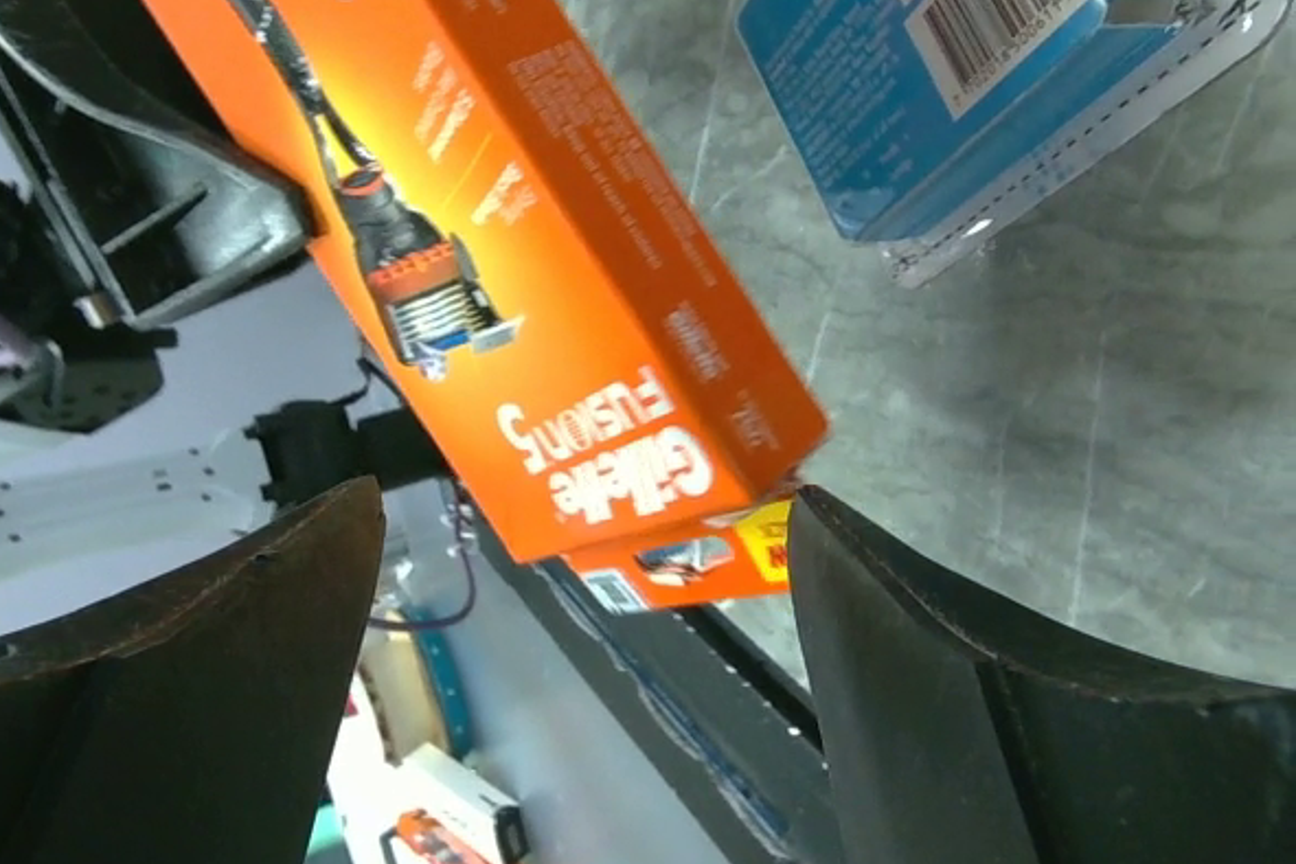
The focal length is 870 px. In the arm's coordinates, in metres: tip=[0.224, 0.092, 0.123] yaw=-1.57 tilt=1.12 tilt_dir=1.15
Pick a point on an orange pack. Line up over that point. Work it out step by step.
Orange pack: at (362, 23)
Spot straight below the gripper: (652, 477)
Offset right in the picture ~ -0.056 m
Offset up in the picture ~ 0.072 m
Picture right, in the arm's axes = (cos(yaw), sin(yaw)) = (cos(-1.57), sin(-1.57)) = (0.001, -1.000)
Picture up, in the arm's axes = (-sin(yaw), cos(yaw)) = (1.000, 0.001)
Move = offset right * picture right + offset up * picture up = -0.056 * (0.001, -1.000) + 0.072 * (1.000, 0.001) = (0.072, 0.056) m
New position = tip + move = (0.224, 0.092) + (0.072, 0.056) = (0.296, 0.148) m
Length of the move = sqrt(0.072**2 + 0.056**2) = 0.091 m
Lined up before the move (within 0.02 m)? 0.091 >= 0.02, so no
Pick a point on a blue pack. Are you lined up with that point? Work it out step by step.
Blue pack: at (941, 14)
Spot straight below the gripper: (652, 477)
Offset right in the picture ~ -0.023 m, after correcting for the viewing angle (in raw pixels, the point is right of the landing spot)
Offset up in the picture ~ 0.071 m
Picture right, in the arm's axes = (cos(yaw), sin(yaw)) = (cos(-1.57), sin(-1.57)) = (0.001, -1.000)
Picture up, in the arm's axes = (-sin(yaw), cos(yaw)) = (1.000, 0.001)
Move = offset right * picture right + offset up * picture up = -0.023 * (0.001, -1.000) + 0.071 * (1.000, 0.001) = (0.071, 0.023) m
New position = tip + move = (0.224, 0.092) + (0.071, 0.023) = (0.295, 0.115) m
Length of the move = sqrt(0.071**2 + 0.023**2) = 0.075 m
Lined up (within 0.02 m)? 0.075 >= 0.02, so no
